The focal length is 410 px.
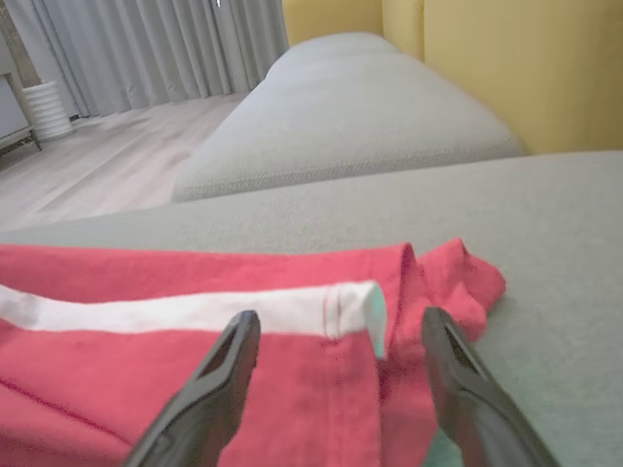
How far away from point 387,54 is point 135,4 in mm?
2874

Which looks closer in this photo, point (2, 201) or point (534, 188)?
point (534, 188)

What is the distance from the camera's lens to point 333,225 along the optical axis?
1.046ft

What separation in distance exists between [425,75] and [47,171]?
215.1 centimetres

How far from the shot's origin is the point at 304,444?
12.3 cm

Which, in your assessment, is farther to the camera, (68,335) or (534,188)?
(534,188)

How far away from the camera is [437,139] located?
602mm

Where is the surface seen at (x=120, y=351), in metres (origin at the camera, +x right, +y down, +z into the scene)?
(-0.075, 0.046, 0.158)

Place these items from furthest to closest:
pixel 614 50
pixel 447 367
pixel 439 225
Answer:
pixel 614 50 → pixel 439 225 → pixel 447 367

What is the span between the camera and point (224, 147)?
70.4cm

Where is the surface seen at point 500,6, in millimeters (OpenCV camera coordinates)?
(330, -395, 735)

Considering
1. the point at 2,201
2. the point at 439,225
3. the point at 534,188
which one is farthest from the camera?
the point at 2,201

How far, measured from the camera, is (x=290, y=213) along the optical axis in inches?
13.78

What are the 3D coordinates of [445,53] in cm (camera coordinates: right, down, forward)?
(36.7, -48.9, 115.6)

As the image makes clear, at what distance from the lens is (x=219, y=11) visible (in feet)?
11.238

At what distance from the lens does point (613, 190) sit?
315mm

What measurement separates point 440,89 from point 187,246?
702 mm

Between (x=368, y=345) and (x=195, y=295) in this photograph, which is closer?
(x=368, y=345)

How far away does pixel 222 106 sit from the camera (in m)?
3.148

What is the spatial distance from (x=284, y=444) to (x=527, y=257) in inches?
7.68

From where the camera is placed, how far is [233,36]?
3.499 metres

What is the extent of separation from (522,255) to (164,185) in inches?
67.25

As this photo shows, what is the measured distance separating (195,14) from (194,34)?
14.5 centimetres
